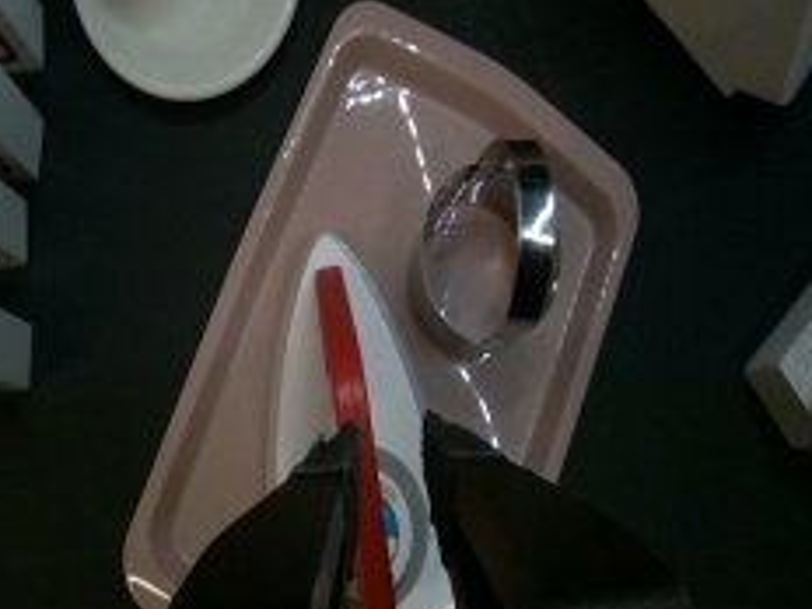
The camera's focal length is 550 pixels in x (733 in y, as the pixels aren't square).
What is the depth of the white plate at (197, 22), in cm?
23.8
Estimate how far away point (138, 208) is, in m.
0.237
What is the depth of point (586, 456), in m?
0.240
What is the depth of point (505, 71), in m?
0.243
